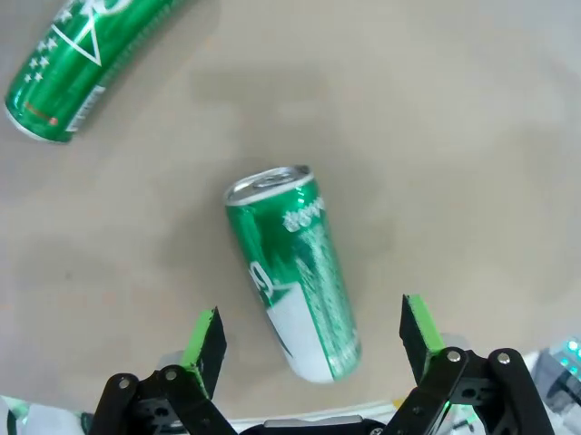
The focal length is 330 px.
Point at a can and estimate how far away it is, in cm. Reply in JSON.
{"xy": [275, 207], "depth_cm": 15.4}
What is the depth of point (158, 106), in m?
0.175
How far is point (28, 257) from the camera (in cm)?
18.4
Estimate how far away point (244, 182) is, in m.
0.188
